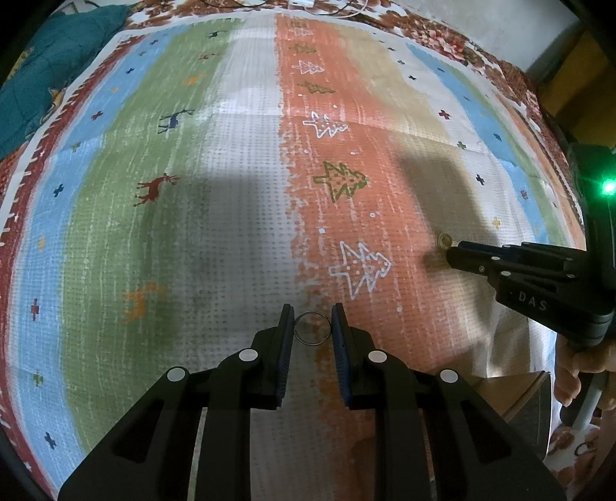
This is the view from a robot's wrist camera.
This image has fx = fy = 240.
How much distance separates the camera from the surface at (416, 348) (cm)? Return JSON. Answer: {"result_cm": 14.4}
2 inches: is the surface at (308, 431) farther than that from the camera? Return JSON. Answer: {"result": true}
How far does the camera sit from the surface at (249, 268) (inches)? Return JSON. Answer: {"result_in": 5.5}
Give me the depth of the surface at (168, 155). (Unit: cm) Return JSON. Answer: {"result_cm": 15.4}
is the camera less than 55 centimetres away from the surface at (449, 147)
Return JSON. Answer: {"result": true}
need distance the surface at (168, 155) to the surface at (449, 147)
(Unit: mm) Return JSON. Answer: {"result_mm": 303}
